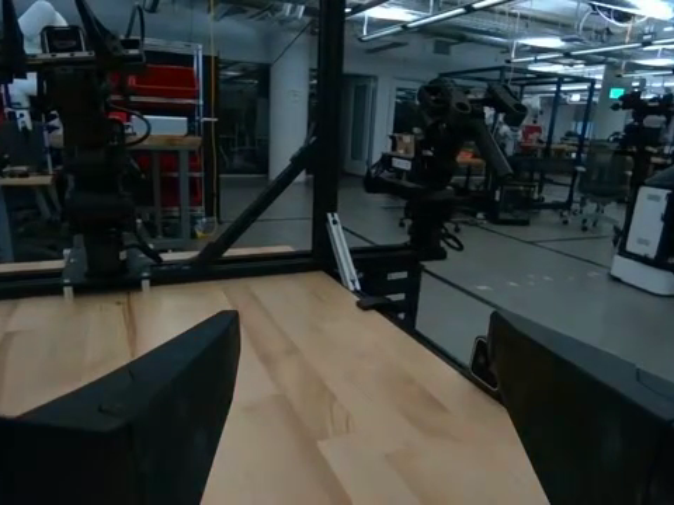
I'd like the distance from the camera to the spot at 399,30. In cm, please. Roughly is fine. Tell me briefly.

Measured from the camera, the spot at 399,30 is 538 cm away.

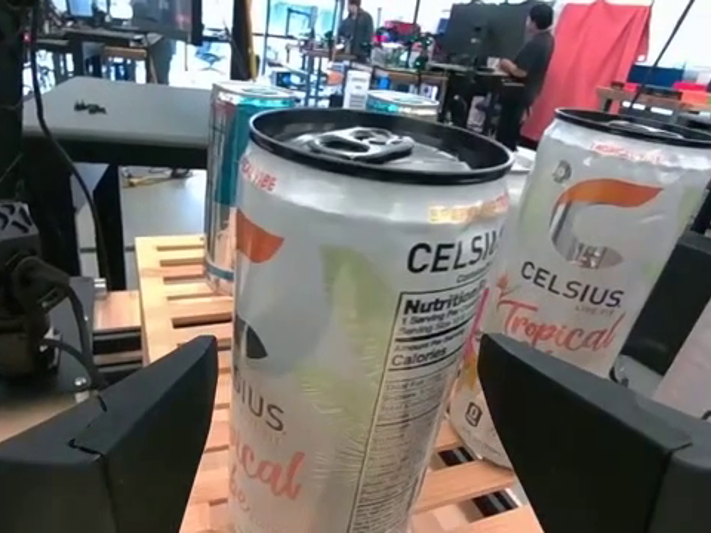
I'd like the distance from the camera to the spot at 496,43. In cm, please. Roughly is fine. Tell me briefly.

Measured from the camera, the spot at 496,43 is 434 cm away.

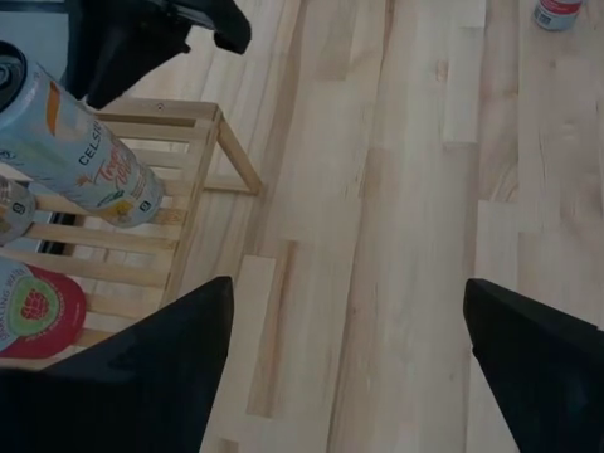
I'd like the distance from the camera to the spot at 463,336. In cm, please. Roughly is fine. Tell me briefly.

Measured from the camera, the spot at 463,336 is 44 cm away.

